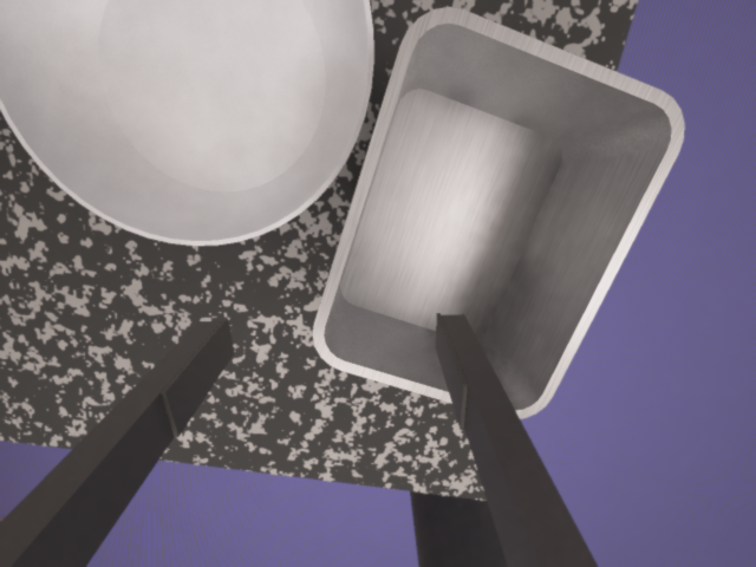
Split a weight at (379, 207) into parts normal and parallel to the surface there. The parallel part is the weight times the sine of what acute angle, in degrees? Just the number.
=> 0
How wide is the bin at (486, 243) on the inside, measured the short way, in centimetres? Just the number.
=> 9.3
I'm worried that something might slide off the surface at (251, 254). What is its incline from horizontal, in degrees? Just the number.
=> 0
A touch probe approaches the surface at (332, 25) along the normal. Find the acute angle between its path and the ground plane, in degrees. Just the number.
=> 51
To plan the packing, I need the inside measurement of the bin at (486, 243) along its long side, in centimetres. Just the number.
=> 12.2
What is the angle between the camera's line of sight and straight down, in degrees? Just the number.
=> 15
